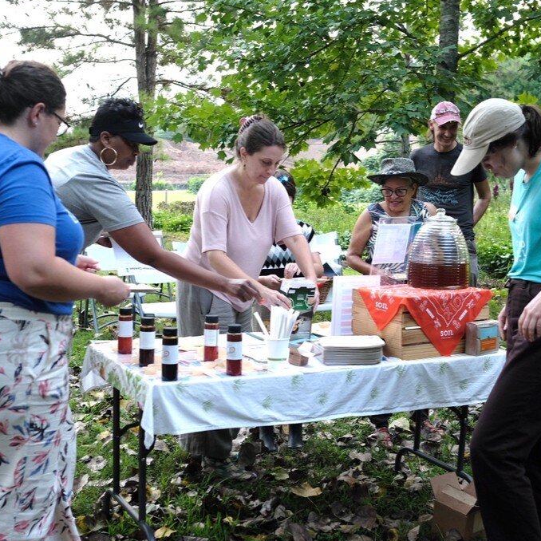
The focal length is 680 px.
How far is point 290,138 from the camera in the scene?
22.8ft

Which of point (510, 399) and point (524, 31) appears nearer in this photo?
point (510, 399)

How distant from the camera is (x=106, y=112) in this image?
8.32 feet

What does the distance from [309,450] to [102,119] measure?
2.33m

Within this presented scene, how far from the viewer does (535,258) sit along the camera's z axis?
2392mm

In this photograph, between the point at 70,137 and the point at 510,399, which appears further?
the point at 70,137

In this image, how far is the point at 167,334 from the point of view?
2.45m

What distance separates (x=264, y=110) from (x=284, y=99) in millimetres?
230

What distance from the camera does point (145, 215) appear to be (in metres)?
11.6

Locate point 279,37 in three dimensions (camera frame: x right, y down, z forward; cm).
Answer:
(9, -232, 675)

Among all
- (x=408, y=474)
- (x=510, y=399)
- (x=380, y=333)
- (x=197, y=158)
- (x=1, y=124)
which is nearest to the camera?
(x=1, y=124)

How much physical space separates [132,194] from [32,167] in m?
28.7

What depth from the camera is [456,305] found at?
2899 millimetres

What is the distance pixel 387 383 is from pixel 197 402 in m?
0.81

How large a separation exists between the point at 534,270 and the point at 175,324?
204 inches

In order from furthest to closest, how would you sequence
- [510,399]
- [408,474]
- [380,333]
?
[408,474] > [380,333] > [510,399]

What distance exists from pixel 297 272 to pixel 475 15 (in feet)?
14.7

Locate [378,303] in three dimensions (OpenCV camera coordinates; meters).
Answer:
(0.46, 0.14, 2.90)

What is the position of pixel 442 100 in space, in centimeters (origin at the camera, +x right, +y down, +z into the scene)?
(148, -146, 583)

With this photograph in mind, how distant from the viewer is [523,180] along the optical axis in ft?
8.08

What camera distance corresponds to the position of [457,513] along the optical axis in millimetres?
2948

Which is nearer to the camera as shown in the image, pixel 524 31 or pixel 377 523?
pixel 377 523

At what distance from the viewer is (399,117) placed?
5734 mm
